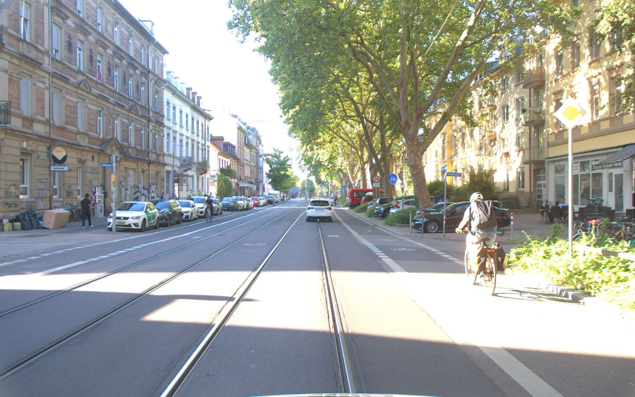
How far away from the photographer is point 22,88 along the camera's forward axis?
27268mm

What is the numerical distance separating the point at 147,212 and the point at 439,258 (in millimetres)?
18223

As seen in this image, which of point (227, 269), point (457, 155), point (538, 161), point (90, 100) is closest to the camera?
point (227, 269)

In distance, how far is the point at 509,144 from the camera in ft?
154

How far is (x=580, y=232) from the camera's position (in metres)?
13.8

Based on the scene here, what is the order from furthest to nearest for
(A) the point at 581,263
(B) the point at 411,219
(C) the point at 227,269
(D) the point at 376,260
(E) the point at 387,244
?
1. (B) the point at 411,219
2. (E) the point at 387,244
3. (D) the point at 376,260
4. (C) the point at 227,269
5. (A) the point at 581,263

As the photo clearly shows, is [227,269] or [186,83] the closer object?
[227,269]

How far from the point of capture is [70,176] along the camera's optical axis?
107ft

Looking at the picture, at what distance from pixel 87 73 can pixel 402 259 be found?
96.3 ft

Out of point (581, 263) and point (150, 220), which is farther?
point (150, 220)

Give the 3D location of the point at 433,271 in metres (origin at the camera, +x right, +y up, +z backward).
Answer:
(2.35, -1.55, -11.37)

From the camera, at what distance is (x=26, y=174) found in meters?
28.2

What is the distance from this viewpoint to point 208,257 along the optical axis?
46.8 ft

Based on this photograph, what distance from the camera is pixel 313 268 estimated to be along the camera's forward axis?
11686 millimetres

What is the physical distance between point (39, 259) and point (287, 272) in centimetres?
777

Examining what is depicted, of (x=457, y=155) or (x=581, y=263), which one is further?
(x=457, y=155)

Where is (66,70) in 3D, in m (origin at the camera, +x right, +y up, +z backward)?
(-15.45, 7.16, -32.24)

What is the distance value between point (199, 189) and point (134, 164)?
25.7 metres

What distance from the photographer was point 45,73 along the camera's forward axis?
2927 centimetres

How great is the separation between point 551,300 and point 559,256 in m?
3.01

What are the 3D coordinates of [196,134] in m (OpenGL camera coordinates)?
(-16.21, 7.39, -68.57)

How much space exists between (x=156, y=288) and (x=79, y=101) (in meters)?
28.5

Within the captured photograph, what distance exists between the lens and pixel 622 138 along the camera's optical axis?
29749 mm
